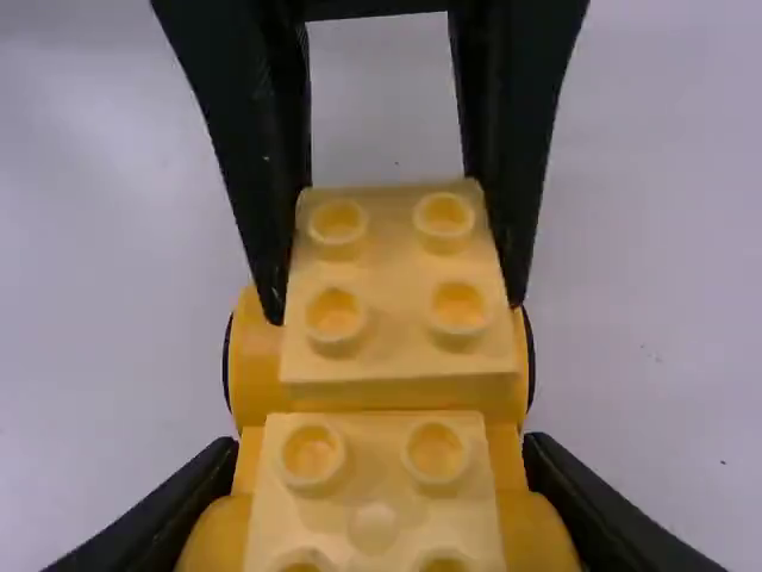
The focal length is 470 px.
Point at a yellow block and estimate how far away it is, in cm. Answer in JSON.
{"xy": [387, 491], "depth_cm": 5.8}
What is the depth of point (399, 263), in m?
0.07
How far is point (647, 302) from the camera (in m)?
0.12
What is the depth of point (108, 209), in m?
0.15
